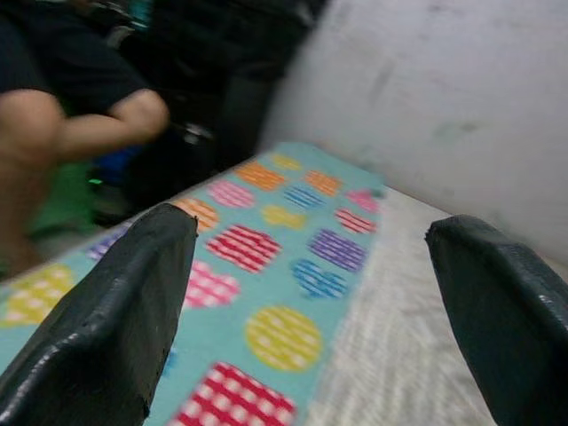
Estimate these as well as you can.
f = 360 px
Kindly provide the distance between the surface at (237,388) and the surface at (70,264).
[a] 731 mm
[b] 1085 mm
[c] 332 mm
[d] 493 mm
c
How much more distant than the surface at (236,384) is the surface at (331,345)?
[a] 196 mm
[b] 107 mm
b
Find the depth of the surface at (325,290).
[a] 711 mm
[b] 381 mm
a
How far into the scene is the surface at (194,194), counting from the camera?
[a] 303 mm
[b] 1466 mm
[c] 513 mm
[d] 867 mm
d
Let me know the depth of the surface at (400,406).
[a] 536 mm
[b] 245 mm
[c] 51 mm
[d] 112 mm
a
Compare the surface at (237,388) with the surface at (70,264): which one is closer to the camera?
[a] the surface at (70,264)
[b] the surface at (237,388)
b
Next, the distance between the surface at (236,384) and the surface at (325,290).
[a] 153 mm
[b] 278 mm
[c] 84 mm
b
